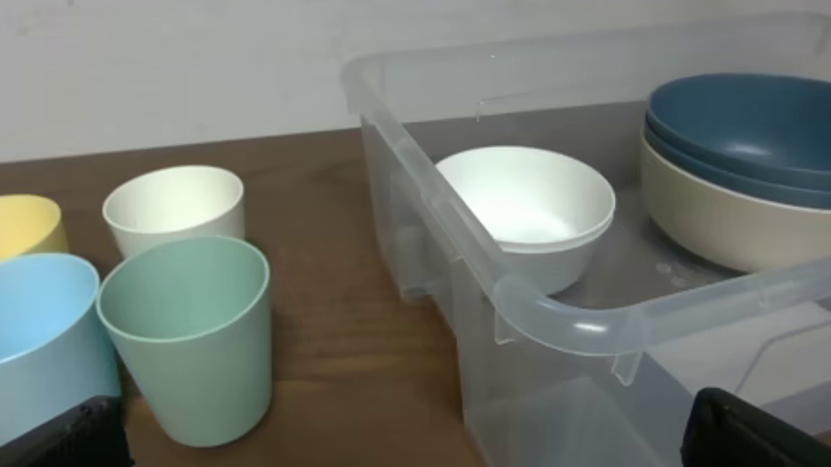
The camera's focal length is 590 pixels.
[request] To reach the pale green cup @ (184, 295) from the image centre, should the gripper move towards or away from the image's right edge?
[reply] away from
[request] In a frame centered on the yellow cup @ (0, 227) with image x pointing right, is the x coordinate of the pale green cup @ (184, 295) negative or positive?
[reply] positive
